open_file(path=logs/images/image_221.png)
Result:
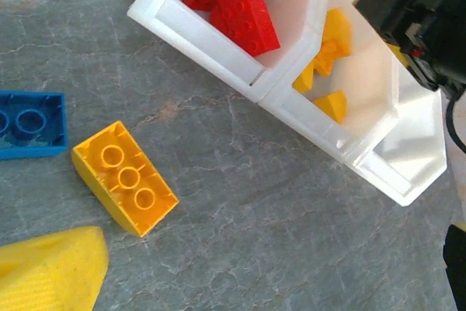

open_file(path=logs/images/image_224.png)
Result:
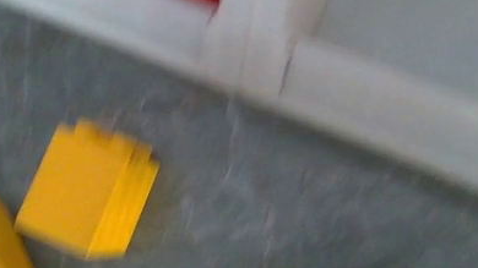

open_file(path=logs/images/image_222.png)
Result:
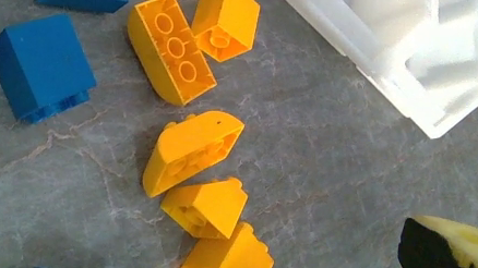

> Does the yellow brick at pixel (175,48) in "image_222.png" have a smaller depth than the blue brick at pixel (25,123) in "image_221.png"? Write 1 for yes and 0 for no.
0
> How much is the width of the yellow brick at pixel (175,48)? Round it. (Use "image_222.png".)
4 cm
